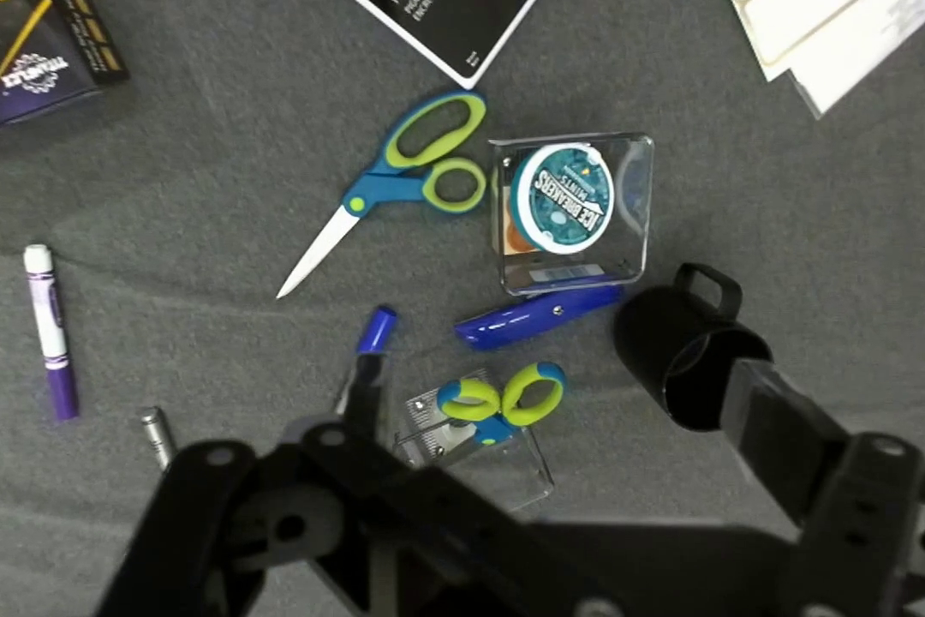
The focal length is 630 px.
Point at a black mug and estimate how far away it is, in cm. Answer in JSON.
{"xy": [681, 337], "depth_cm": 44.0}
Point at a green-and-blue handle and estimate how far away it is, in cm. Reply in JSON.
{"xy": [380, 187], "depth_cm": 45.2}
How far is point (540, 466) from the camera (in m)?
0.58
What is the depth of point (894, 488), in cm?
9.9
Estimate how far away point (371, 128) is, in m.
0.45
